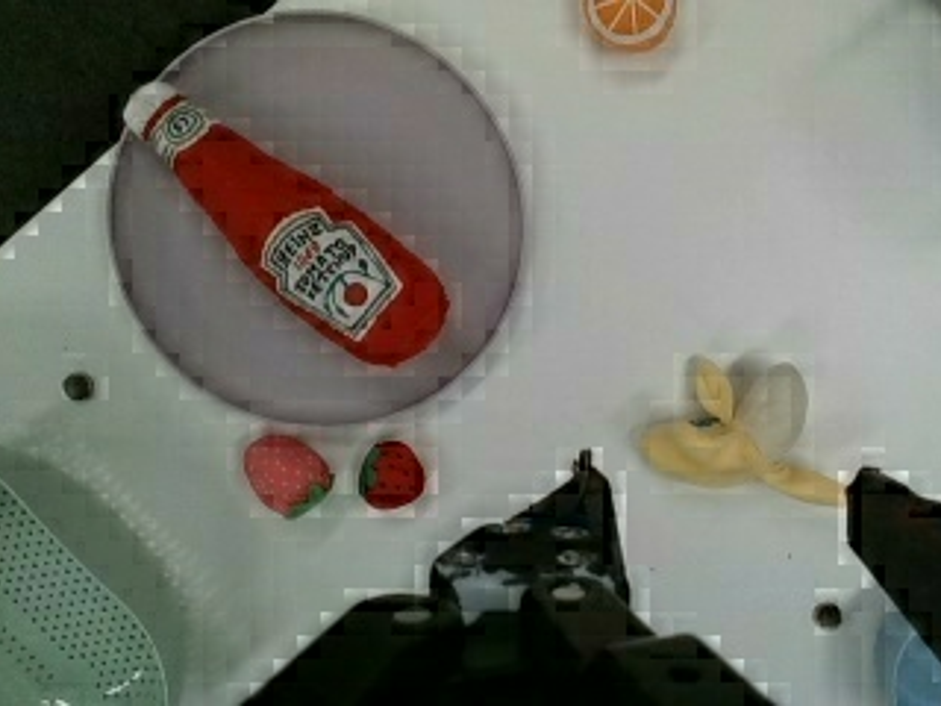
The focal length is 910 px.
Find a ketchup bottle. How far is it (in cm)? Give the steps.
Location: (342, 272)
Endpoints: (128, 106), (430, 341)
Span in pixels = √((430 − 128)² + (341 − 106)²) = 383 px
Actual span ≈ 22.2 cm
Depth = focal length × actual span / span in pixels = 910 × 22.2 / 383 = 52.7 cm
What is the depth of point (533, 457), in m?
0.556
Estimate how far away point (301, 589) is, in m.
0.554
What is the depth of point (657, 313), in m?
0.558
